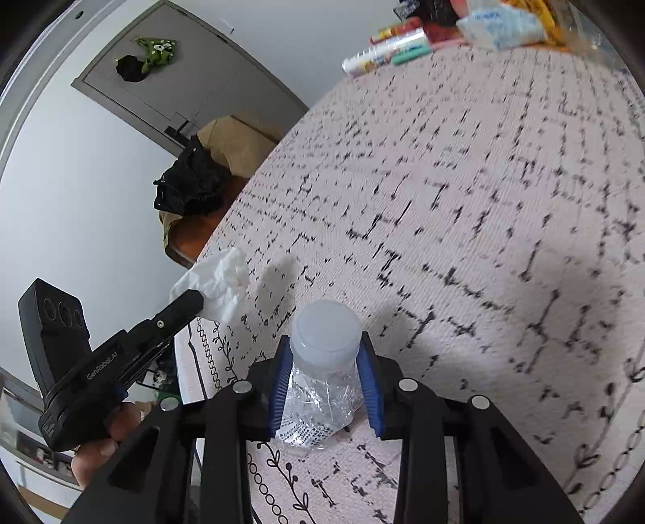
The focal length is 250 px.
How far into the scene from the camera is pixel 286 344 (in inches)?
4.41

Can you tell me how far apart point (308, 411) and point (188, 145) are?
2.847 ft

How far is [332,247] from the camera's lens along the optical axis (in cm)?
20.8

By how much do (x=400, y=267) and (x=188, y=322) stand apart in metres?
0.155

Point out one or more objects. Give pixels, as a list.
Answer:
- crushed clear plastic bottle (319, 387)

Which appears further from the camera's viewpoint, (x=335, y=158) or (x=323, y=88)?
(x=323, y=88)

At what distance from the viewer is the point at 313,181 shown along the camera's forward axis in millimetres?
283

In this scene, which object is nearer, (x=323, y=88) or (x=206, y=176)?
(x=206, y=176)

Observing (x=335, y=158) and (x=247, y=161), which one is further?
(x=247, y=161)

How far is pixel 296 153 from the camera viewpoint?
370 millimetres

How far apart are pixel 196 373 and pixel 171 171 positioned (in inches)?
27.21

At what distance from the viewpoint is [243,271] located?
0.614ft

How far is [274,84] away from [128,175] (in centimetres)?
117.2

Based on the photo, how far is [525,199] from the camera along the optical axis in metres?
0.111

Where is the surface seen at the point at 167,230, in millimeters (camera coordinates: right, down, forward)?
(-505, -150, 685)

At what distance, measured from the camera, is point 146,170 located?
1.150m

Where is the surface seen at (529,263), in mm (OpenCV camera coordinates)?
(112, -7, 100)

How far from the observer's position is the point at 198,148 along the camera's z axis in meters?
0.635
